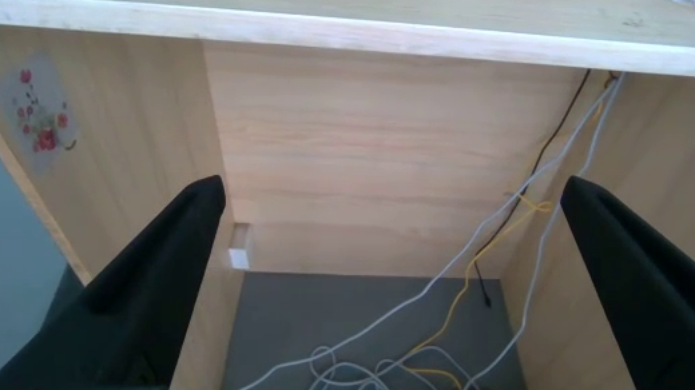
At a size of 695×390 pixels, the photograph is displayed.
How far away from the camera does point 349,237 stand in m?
1.129

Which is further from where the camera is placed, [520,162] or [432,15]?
[520,162]

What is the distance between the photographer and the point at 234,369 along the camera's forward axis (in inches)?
43.16

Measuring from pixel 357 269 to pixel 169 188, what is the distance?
67.8 cm

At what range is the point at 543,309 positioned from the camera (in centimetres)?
101.0

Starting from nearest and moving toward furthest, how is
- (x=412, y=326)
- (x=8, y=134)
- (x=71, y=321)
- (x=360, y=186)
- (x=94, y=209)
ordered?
(x=71, y=321) → (x=8, y=134) → (x=94, y=209) → (x=360, y=186) → (x=412, y=326)

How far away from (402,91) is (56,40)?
0.577m

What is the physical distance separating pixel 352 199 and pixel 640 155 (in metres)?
0.578

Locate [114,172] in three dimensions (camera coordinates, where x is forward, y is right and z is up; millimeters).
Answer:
(488, -250, 23)

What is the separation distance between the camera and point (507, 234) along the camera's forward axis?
111.8 cm

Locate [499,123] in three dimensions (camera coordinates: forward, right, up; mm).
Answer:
(889, 311, 144)

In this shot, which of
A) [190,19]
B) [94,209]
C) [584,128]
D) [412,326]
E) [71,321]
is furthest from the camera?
[412,326]

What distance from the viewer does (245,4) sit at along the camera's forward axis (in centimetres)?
23.4

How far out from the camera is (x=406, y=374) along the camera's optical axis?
42.65 inches

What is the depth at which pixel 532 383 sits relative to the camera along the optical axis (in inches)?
41.21

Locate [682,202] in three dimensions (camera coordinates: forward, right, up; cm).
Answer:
(64.1, 50.5, -1.1)

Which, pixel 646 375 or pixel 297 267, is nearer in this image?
pixel 646 375

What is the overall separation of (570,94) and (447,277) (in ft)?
2.002

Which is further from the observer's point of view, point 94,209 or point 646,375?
point 94,209

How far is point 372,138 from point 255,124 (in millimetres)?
234

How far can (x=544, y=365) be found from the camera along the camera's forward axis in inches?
39.16

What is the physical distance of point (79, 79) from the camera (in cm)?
41.8

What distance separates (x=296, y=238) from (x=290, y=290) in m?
0.188
